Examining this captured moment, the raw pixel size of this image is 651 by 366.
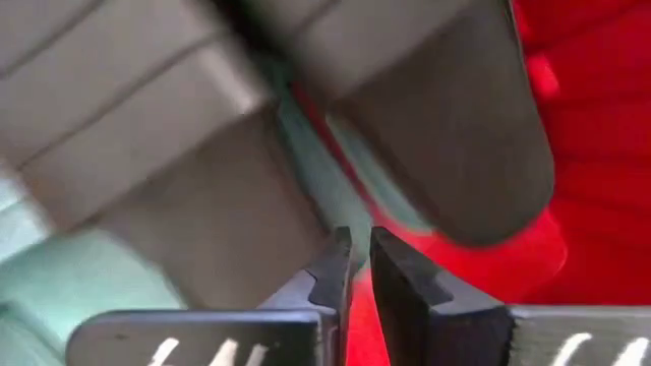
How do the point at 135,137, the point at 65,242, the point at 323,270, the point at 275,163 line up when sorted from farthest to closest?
the point at 65,242, the point at 275,163, the point at 135,137, the point at 323,270

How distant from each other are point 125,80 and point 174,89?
0.047 ft

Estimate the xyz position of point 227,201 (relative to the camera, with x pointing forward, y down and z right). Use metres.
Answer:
(0.144, 0.008, -0.046)

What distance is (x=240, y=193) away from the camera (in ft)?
0.470

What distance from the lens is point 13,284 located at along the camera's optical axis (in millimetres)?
199

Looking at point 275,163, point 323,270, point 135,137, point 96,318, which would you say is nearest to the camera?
point 96,318

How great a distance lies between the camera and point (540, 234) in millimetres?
223

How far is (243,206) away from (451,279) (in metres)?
0.100

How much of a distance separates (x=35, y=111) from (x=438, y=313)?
0.419ft

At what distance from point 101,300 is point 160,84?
0.181 m

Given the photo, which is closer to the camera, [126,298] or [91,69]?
[91,69]

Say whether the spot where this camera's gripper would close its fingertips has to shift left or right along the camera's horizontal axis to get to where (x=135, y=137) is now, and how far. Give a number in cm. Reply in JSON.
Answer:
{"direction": "left", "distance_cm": 7.4}

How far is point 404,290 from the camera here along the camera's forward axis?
0.070 metres

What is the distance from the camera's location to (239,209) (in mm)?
145

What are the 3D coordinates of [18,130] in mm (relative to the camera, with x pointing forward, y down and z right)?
(105, -17, -102)

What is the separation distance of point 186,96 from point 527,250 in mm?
226

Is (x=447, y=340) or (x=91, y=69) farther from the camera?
(x=91, y=69)

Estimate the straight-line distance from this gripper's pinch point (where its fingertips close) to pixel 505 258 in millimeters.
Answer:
159

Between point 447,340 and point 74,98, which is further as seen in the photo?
point 74,98

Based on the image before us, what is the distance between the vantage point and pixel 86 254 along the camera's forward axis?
0.201 m

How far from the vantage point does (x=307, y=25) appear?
10.2 cm

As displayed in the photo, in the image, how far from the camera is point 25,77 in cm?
9.6

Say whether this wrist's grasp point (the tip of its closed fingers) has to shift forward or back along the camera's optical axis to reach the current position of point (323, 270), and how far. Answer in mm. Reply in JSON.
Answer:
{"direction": "back", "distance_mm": 37}

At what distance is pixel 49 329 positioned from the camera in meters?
0.210

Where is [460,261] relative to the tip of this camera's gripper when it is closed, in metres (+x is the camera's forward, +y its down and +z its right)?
(0.112, 0.034, 0.076)

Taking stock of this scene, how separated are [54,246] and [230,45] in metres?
0.186

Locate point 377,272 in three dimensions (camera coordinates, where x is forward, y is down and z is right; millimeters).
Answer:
(91, 25, 13)
